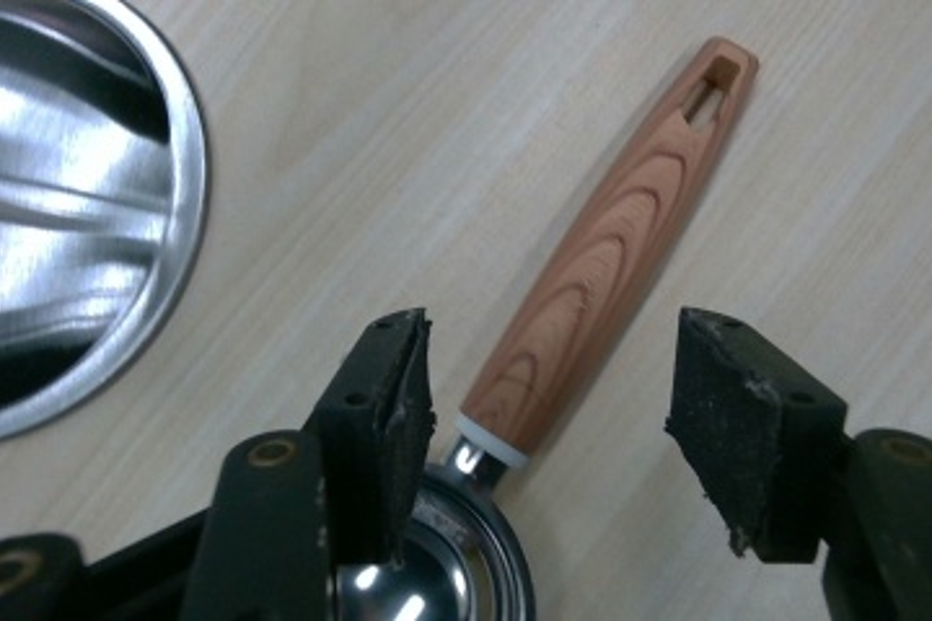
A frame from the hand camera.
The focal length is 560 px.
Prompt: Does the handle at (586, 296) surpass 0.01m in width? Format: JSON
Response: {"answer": true}

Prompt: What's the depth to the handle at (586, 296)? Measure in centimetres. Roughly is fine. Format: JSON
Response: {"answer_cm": 14}

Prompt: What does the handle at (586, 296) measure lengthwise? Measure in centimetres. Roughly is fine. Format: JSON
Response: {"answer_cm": 12}

